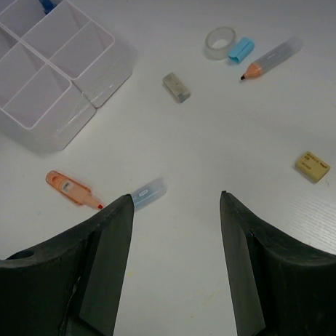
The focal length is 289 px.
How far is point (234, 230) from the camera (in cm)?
10.0
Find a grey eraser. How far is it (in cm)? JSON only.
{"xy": [176, 87], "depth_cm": 43.5}
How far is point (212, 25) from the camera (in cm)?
48.7
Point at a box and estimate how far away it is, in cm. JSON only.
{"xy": [87, 96], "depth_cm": 44.3}
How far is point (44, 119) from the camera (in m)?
0.404
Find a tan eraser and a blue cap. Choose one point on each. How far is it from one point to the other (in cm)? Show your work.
Tan eraser: pixel (313, 166), depth ≈ 32.8 cm
Blue cap: pixel (240, 48), depth ≈ 42.8 cm
Difference across the image ≈ 18.8 cm
Depth difference = 42.8 - 32.8 = 10.0 cm
Total distance = √(difference across the image² + depth difference²) = √(18.8² + 10.0²) = 21.3 cm
